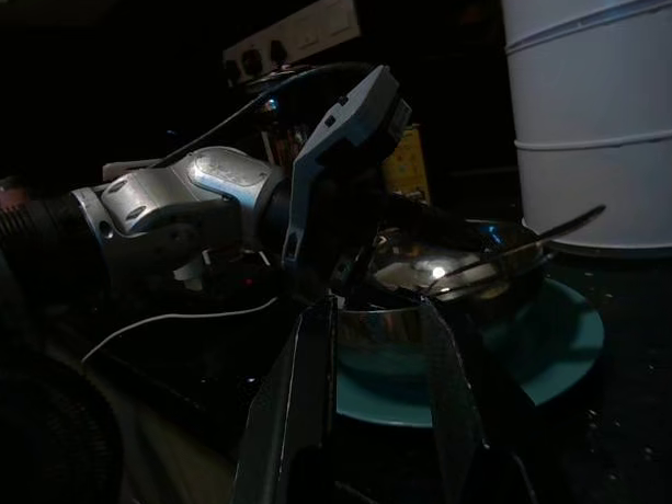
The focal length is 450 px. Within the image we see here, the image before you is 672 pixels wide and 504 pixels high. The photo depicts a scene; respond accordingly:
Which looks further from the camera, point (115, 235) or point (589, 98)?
point (589, 98)

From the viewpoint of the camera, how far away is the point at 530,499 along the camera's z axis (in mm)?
61

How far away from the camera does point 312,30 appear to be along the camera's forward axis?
3.080 ft

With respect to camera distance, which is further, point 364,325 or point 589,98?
point 589,98

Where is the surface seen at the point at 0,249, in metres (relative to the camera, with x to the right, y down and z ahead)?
(-0.163, -0.001, 0.216)

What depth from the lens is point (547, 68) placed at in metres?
0.39

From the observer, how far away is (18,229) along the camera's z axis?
0.22 metres

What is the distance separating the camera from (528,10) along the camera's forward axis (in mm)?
389

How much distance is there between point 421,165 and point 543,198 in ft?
0.78

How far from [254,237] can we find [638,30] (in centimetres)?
33.1

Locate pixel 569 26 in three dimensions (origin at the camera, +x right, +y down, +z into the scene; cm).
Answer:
(19.6, -18.9, 36.1)

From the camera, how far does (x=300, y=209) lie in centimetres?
23.1

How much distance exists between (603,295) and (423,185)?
360 mm

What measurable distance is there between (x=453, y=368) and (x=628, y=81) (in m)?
0.38

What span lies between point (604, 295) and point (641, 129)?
139 mm

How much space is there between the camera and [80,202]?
23.7cm

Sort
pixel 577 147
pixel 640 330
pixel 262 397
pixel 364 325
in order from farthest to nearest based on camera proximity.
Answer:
pixel 577 147
pixel 640 330
pixel 364 325
pixel 262 397

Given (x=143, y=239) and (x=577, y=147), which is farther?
(x=577, y=147)

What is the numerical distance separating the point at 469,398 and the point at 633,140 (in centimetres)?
38.2

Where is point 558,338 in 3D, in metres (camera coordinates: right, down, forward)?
(0.138, 0.053, 0.271)

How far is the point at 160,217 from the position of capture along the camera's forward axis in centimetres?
24.0

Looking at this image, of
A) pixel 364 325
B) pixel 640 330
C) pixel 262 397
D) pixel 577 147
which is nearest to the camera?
pixel 262 397

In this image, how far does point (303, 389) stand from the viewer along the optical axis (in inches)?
2.88
